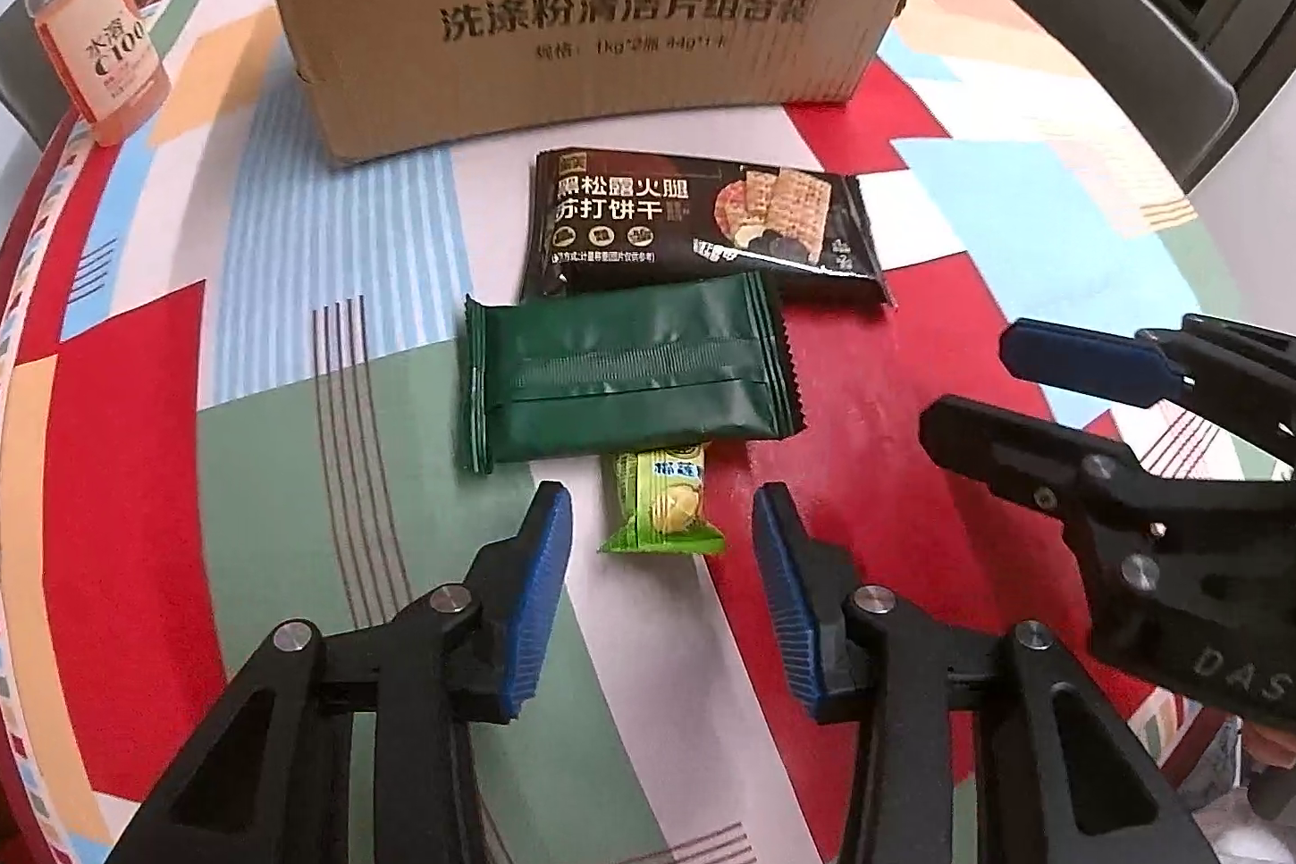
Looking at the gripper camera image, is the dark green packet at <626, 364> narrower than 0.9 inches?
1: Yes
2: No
2: No
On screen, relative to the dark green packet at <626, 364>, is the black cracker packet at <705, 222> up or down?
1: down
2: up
2: up
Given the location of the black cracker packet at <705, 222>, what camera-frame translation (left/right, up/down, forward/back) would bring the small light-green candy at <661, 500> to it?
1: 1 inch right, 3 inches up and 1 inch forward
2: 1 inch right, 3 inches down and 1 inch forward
1: 1 inch right, 3 inches up and 1 inch forward
